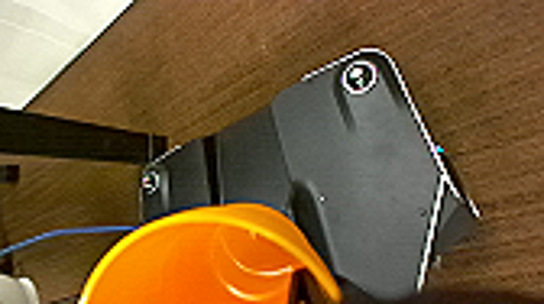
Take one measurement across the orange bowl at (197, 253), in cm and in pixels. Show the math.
True span ~ 8.4 cm
Endpoints: (108, 253), (315, 253)
Span in pixels = 315 - 108 = 207 px
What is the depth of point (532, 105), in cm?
55.4
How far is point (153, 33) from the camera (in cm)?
102.4
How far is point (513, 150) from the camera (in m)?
0.557
